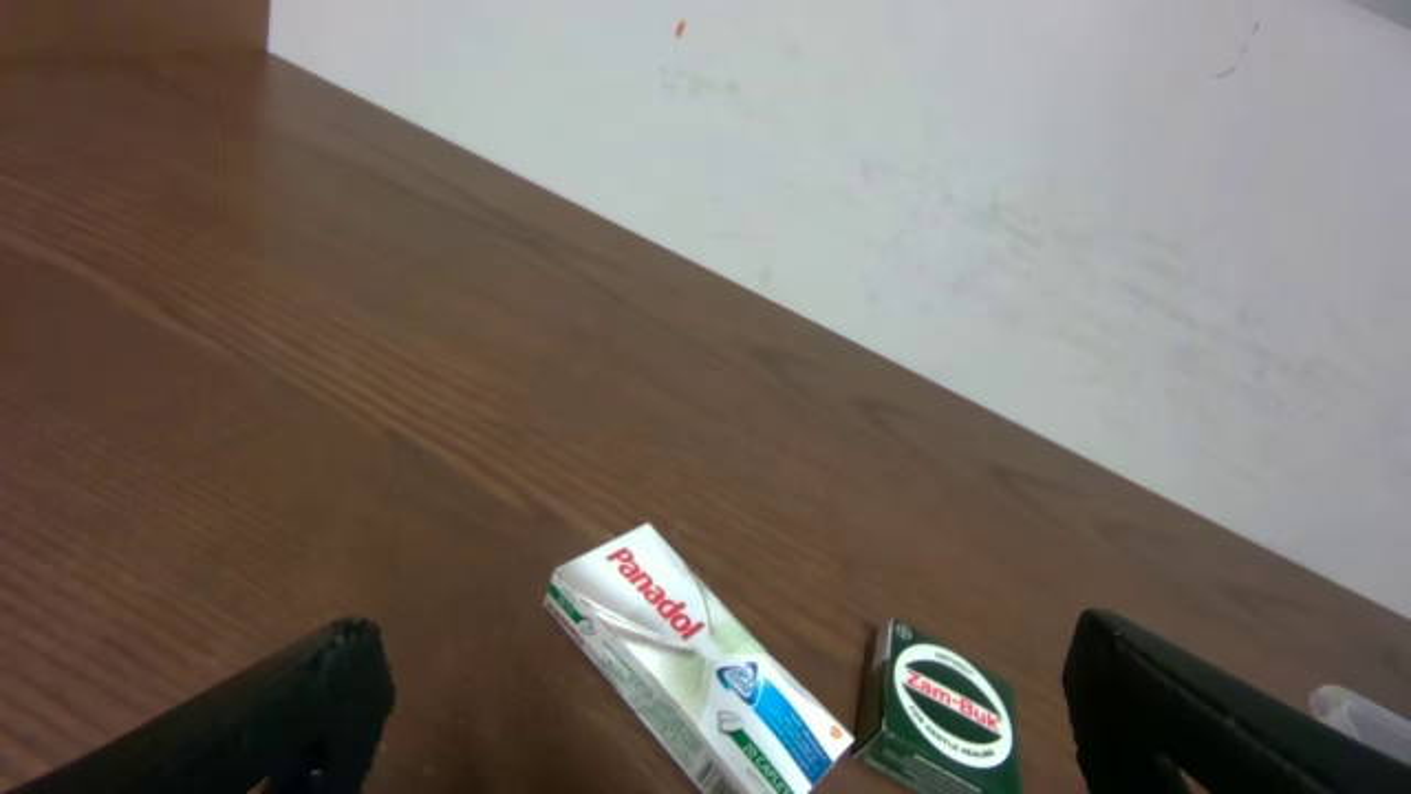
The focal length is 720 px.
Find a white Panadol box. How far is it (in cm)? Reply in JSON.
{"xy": [746, 731], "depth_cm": 24.6}
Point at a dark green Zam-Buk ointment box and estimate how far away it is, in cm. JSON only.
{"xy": [938, 739], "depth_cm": 28.1}
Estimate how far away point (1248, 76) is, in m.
0.47
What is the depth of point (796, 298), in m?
0.62
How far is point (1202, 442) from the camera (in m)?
0.59
